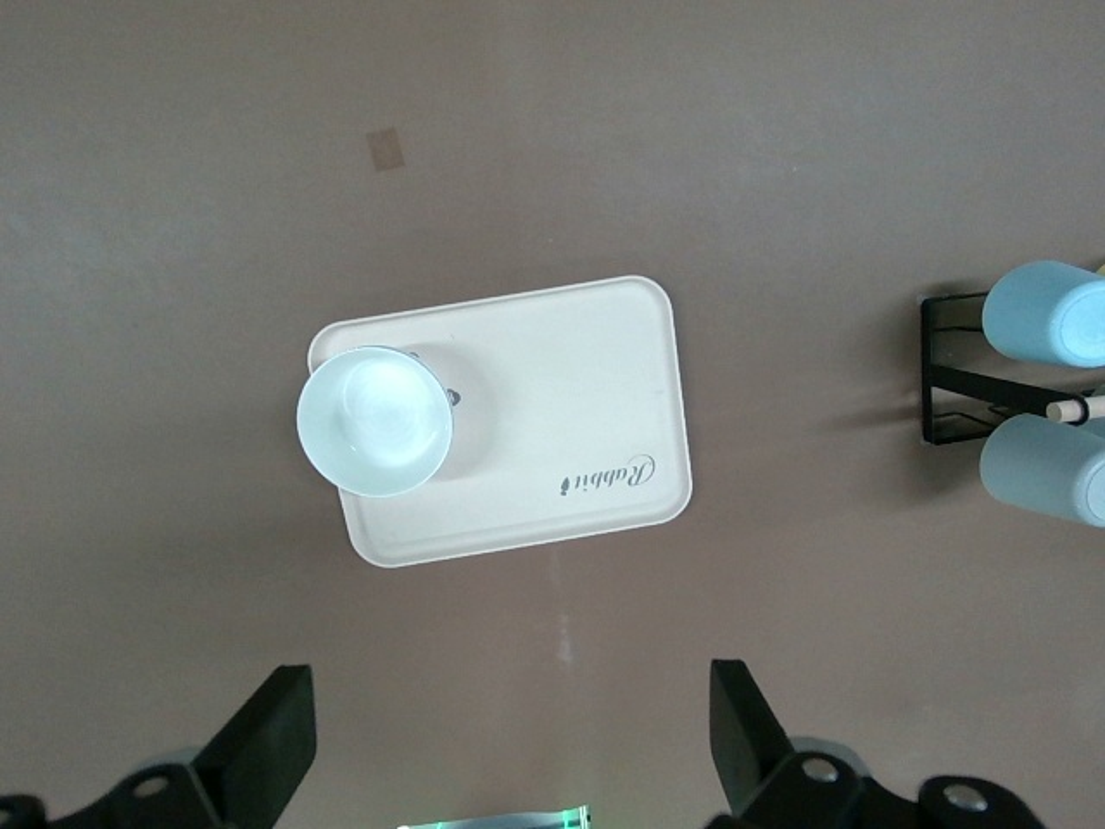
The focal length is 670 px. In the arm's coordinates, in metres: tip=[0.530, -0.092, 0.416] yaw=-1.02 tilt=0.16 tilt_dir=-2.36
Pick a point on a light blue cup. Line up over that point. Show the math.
Light blue cup: at (1047, 311)
Where the gripper would land: (527, 375)
Gap right in the picture: about 0.344 m
Gap up in the picture: about 0.059 m
Picture right, in the arm's axes = (cos(yaw), sin(yaw)) = (cos(-1.02), sin(-1.02)) = (0.523, -0.852)
Picture up, in the arm's axes = (-sin(yaw), cos(yaw)) = (0.852, 0.523)
Move = gap right * picture right + gap up * picture up = 0.344 * (0.523, -0.852) + 0.059 * (0.852, 0.523) = (0.230, -0.262) m
Target = tip + move = (0.530, -0.092) + (0.230, -0.262) = (0.760, -0.354) m
Distance to move = sqrt(0.230^2 + (-0.262)^2) = 0.349 m
Lined up before the move (within 0.02 m)? 0.349 >= 0.02, so no
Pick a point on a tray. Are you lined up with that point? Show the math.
Tray: at (570, 396)
Where the gripper would land: (527, 375)
Gap right in the picture: about 0.037 m
Gap up in the picture: about -0.019 m
Picture right, in the arm's axes = (cos(yaw), sin(yaw)) = (cos(-1.02), sin(-1.02)) = (0.523, -0.852)
Picture up, in the arm's axes = (-sin(yaw), cos(yaw)) = (0.852, 0.523)
Move = gap right * picture right + gap up * picture up = 0.037 * (0.523, -0.852) + (-0.019) * (0.852, 0.523) = (0.003, -0.041) m
Target = tip + move = (0.530, -0.092) + (0.003, -0.041) = (0.533, -0.133) m
Distance to move = sqrt(0.003^2 + (-0.041)^2) = 0.041 m
Lined up (within 0.02 m)? 0.041 >= 0.02, so no
